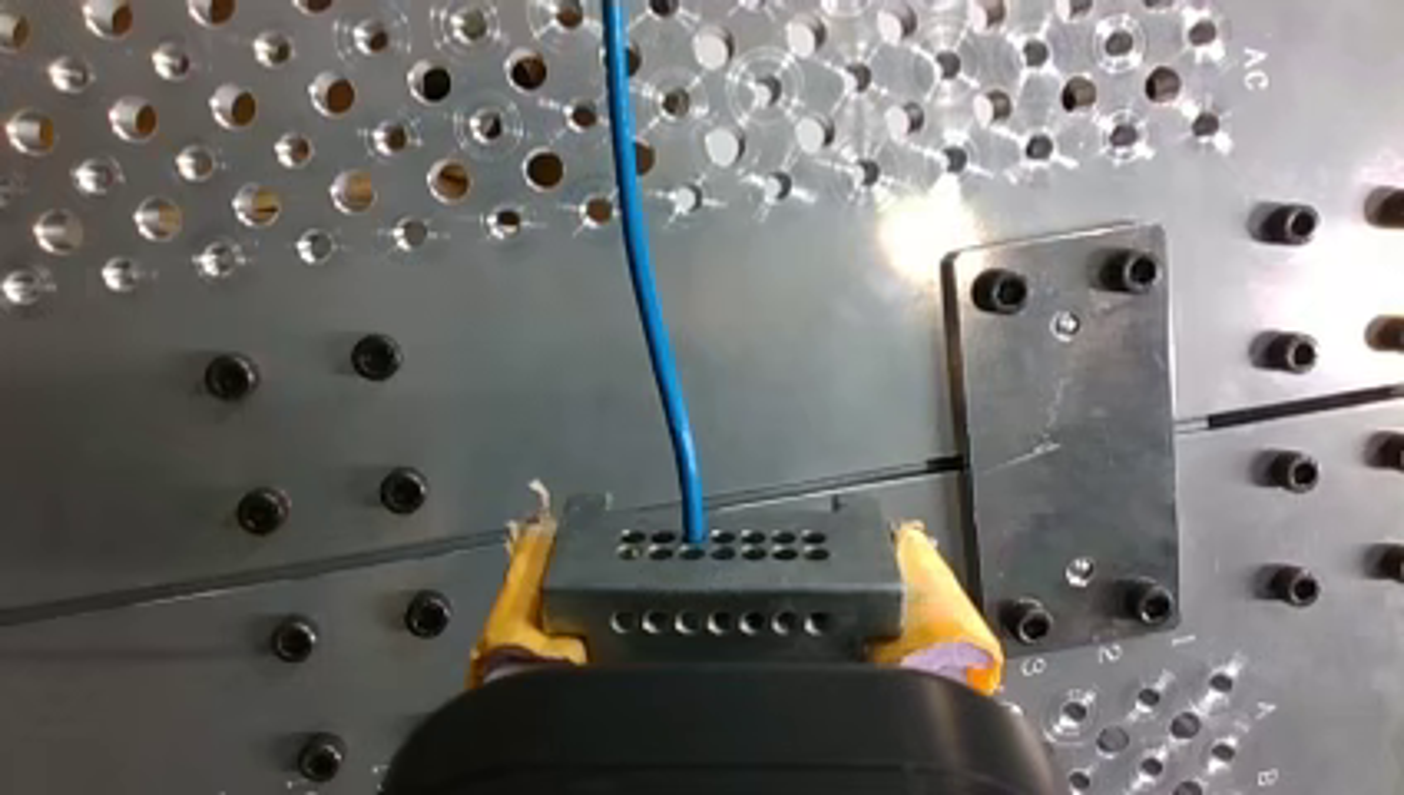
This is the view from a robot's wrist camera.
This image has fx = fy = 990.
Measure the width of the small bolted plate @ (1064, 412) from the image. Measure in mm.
About 49 mm

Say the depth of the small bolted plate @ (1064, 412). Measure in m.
About 0.235 m

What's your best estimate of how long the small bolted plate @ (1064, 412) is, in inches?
About 3.9 in

